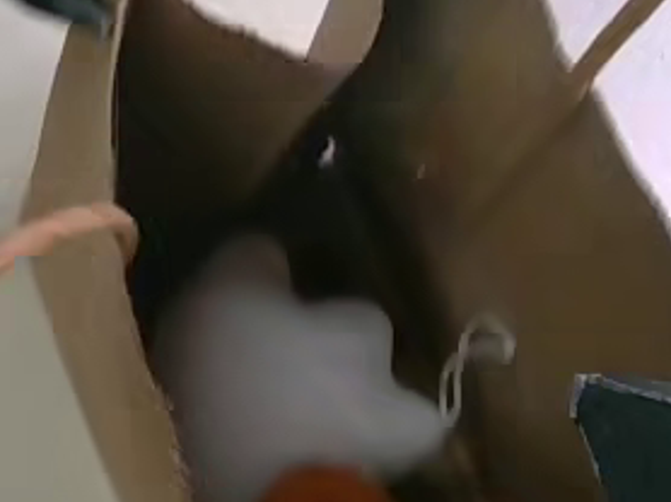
Input: From this vantage point, how far off is the point at (334, 300)?
Output: ~28.8 cm.
Input: Work out whether the point at (537, 126) or the point at (401, 397) is the more distant one.
Output: The point at (401, 397).
Input: What's the range from the camera to the point at (387, 307)?
Output: ~29.6 cm.
